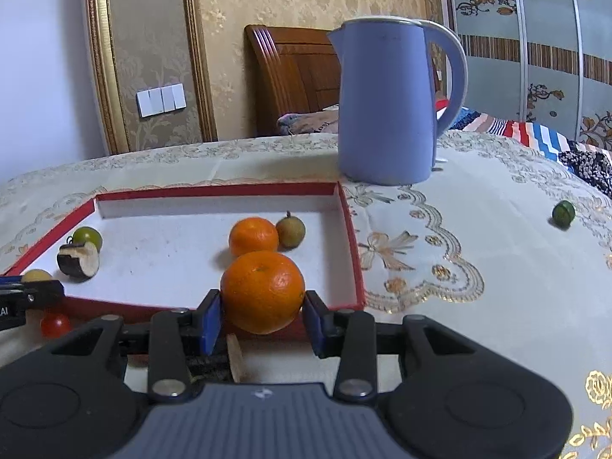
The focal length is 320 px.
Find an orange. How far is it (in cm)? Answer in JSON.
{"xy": [263, 286], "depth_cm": 13.0}
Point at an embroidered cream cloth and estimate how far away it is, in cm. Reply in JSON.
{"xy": [462, 247], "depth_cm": 26.5}
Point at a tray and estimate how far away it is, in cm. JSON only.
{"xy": [165, 240], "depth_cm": 33.6}
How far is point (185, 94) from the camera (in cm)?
107.8
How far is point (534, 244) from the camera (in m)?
0.246
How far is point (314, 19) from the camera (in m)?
1.394
